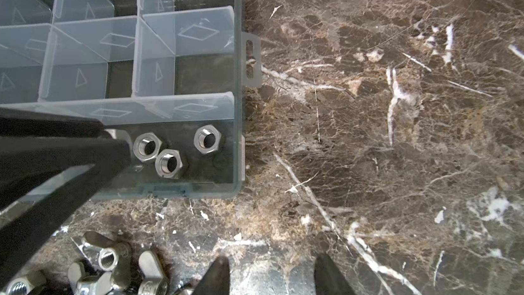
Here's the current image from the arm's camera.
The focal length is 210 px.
If I flick the hex nut at [148, 144] sideways toward whichever left-or-right border of the image is closest, does it go left or right?
(1) right
(2) left
2
Shifting the gripper to the camera's right: is that moving closer to the hex nut at [148, 144]?
(1) no
(2) yes
1
